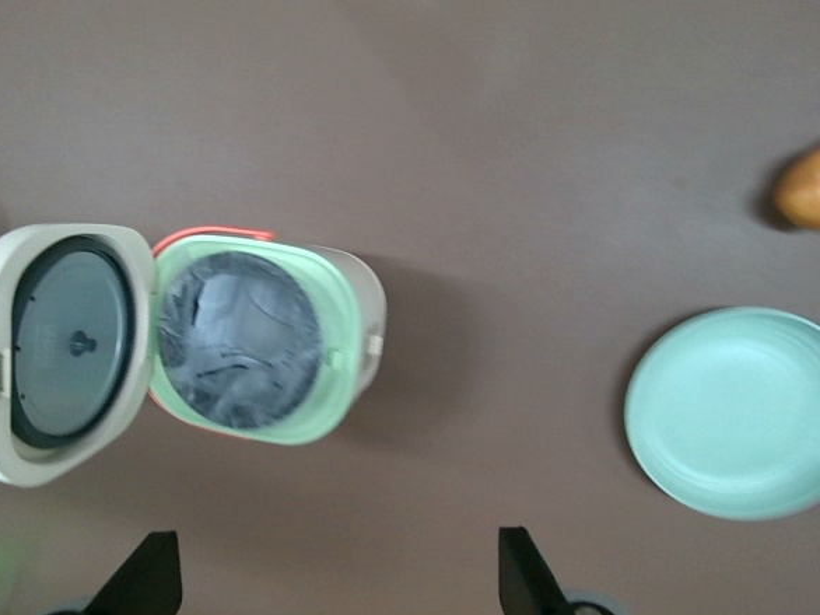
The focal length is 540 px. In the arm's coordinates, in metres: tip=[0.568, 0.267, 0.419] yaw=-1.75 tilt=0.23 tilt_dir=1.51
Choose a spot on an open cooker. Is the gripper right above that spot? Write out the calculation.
Open cooker: at (255, 343)
Where the gripper would land: (463, 325)
Error right in the image ≈ -0.138 m
Error up in the image ≈ 0.011 m (measured in the arm's xy plane; from this camera angle, the point appears below the landing spot)
Image right, in the arm's axes = (cos(yaw), sin(yaw)) = (cos(-1.75), sin(-1.75)) = (-0.178, -0.984)
Image up, in the arm's axes = (-sin(yaw), cos(yaw)) = (0.984, -0.178)
Move = error right · image right + error up · image up = -0.138 · (-0.178, -0.984) + 0.011 · (0.984, -0.178) = (0.035, 0.134) m
Target = tip + move = (0.568, 0.267) + (0.035, 0.134) = (0.603, 0.401) m
Distance to move = √(0.035² + 0.134²) = 0.138 m
Lined up (within 0.02 m)? 0.138 ≥ 0.02, so no
